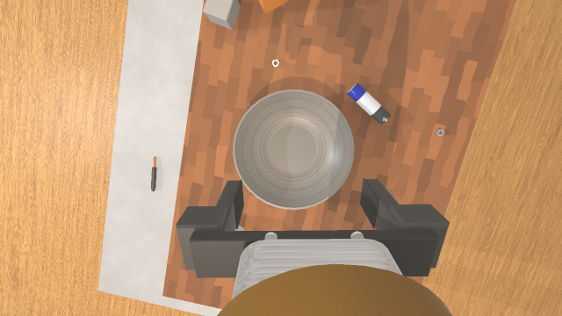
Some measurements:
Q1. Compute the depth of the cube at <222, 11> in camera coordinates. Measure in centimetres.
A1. 32.1

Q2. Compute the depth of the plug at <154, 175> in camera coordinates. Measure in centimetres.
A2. 39.4

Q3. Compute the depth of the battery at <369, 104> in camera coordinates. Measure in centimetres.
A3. 34.3

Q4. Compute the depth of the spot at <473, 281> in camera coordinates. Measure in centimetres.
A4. 105.5

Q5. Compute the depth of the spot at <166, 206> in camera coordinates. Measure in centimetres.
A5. 40.8

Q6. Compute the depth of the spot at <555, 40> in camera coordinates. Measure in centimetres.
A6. 89.4

